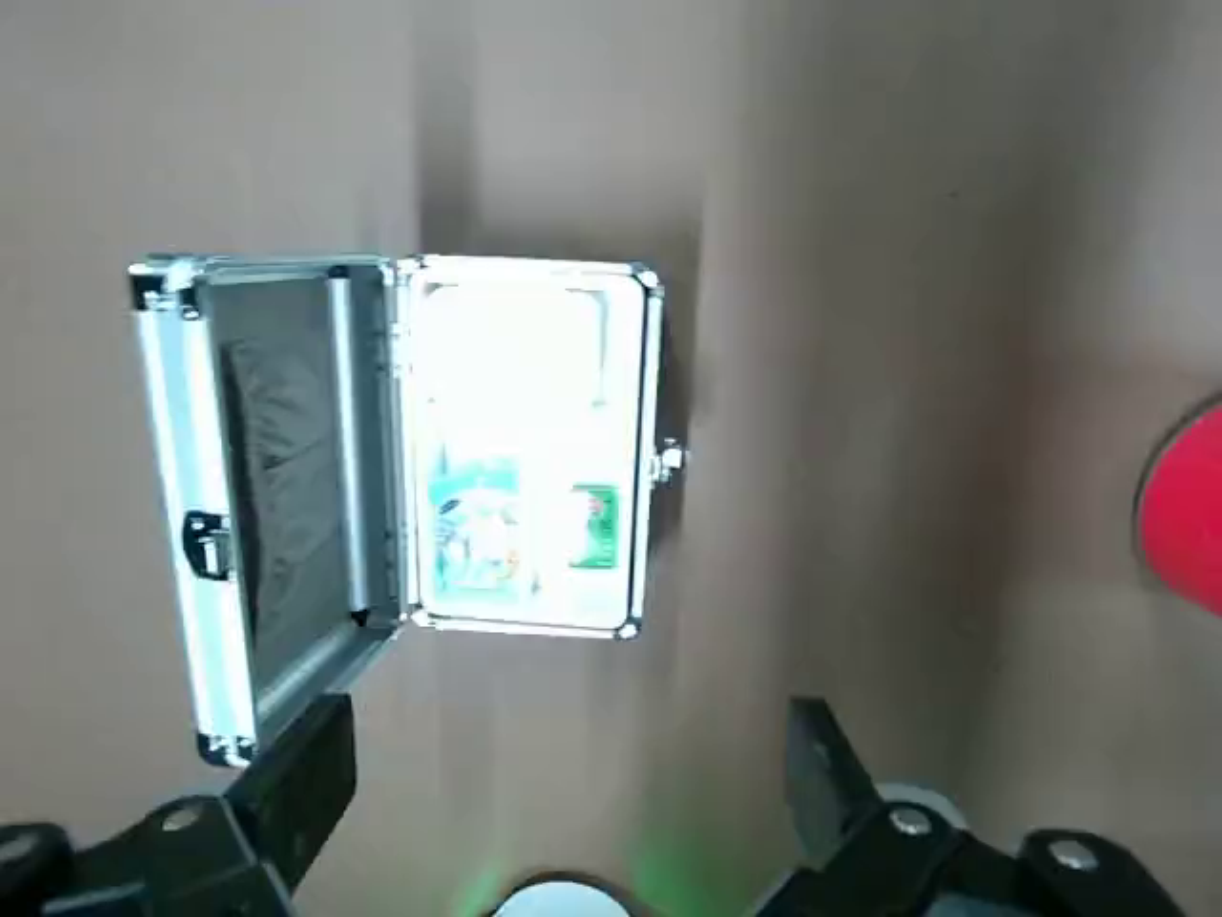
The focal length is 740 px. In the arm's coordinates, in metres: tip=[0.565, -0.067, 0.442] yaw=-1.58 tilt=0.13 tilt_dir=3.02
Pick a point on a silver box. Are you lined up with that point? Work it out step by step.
Silver box: pixel (440, 480)
Spot straight below the gripper: (617, 415)
Error right in the picture ≈ -0.122 m
Error up in the picture ≈ -0.047 m
Picture right, in the arm's axes = (cos(yaw), sin(yaw)) = (cos(-1.58), sin(-1.58)) = (-0.009, -1.000)
Picture up, in the arm's axes = (-sin(yaw), cos(yaw)) = (1.000, -0.009)
Move = error right · picture right + error up · picture up = -0.122 · (-0.009, -1.000) + (-0.047) · (1.000, -0.009) = (-0.046, 0.122) m
Target = tip + move = (0.565, -0.067) + (-0.046, 0.122) = (0.519, 0.055) m
Length of the move = √((-0.046)² + 0.122²) = 0.130 m
Lined up (within 0.02 m)? 0.130 ≥ 0.02, so no
